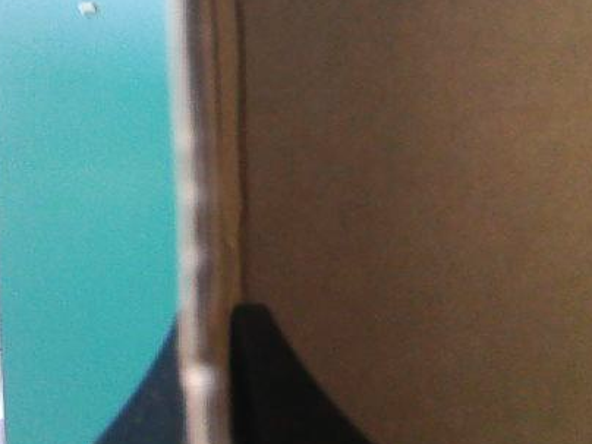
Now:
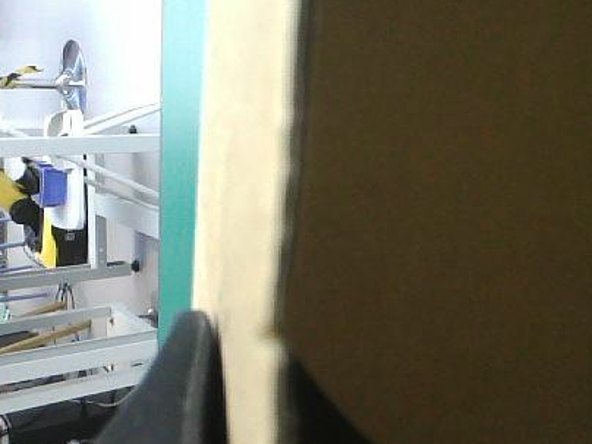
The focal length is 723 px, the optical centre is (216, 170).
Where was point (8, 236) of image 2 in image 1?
out of view
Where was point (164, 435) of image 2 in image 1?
on the gripper
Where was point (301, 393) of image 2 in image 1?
on the gripper
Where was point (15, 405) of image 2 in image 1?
out of view
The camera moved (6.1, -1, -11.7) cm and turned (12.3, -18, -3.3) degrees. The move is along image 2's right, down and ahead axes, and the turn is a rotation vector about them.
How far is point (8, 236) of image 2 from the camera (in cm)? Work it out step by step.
In image 1: out of view, so can't triangulate
Depth by eye ≈ 375.6 cm
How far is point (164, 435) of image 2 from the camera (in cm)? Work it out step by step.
In image 1: it moves with the camera, so can't triangulate
Depth by eye ≈ 7.9 cm
